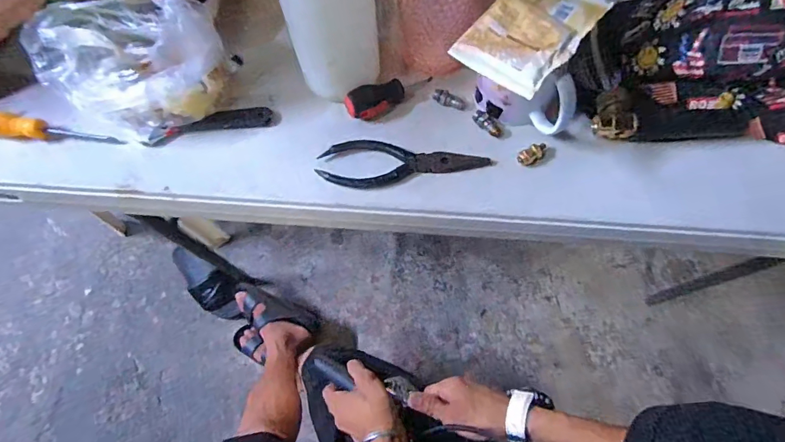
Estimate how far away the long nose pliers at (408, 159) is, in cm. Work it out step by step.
Opposite edges: (316, 158), (489, 158)
Actual span across the view ≈ 17.4 cm
Span in the image = 489 - 316 = 173 px
Focal length ≈ 420 px
Depth = focal length * actual span / span in the image = 420 * 17.4 / 173 = 42.2 cm
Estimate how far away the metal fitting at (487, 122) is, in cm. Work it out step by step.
Opposite edges: (473, 114), (502, 134)
Actual span across the view ≈ 3.7 cm
Span in the image = sqrt((502 - 473)^2 + (134 - 114)^2) = 35 px
Depth = focal length * actual span / span in the image = 420 * 3.7 / 35 = 44.4 cm
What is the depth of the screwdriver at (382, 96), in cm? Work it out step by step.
Opposite edges: (344, 98), (432, 79)
Actual span across the view ≈ 9.3 cm
Span in the image = sqrt((432 - 344)^2 + (98 - 79)^2) = 90 px
Depth = focal length * actual span / span in the image = 420 * 9.3 / 90 = 43.4 cm
